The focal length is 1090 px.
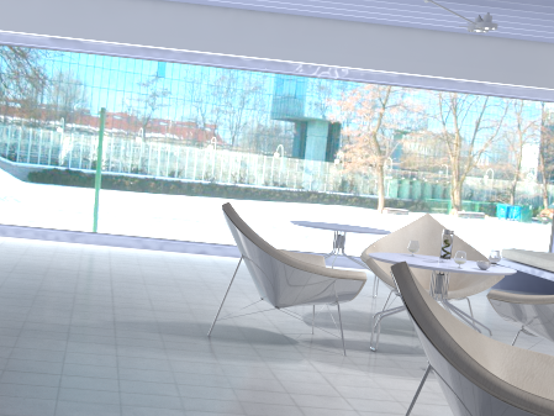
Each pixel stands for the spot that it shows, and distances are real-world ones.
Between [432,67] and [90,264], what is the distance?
420cm

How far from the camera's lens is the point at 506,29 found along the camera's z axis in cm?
1087

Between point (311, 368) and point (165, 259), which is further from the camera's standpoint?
point (165, 259)

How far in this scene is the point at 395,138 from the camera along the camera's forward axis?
42.6 ft

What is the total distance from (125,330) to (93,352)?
29.4 inches

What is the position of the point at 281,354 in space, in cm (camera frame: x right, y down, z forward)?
(2, 78, 578)

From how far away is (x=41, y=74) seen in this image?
40.3 ft

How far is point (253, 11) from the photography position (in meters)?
10.8

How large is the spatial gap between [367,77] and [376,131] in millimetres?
1797

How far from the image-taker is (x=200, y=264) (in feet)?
32.8

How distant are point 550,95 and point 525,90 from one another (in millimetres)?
278

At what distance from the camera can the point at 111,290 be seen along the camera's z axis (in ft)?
24.8

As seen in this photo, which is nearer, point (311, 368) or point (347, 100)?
point (311, 368)

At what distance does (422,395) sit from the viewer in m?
5.12

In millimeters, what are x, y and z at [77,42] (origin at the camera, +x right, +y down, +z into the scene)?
(-1969, -1627, 10723)

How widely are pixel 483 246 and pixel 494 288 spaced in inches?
100

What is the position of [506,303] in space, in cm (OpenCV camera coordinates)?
(114, 48, 556)

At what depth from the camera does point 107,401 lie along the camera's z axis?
168 inches

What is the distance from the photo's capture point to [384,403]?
4.85 metres

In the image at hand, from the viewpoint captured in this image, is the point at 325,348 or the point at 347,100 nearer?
the point at 325,348

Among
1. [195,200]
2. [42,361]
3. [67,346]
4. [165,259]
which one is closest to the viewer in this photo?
[42,361]

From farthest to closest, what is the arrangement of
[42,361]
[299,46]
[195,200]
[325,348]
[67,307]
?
[195,200] → [299,46] → [67,307] → [325,348] → [42,361]

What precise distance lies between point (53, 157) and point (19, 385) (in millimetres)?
8230
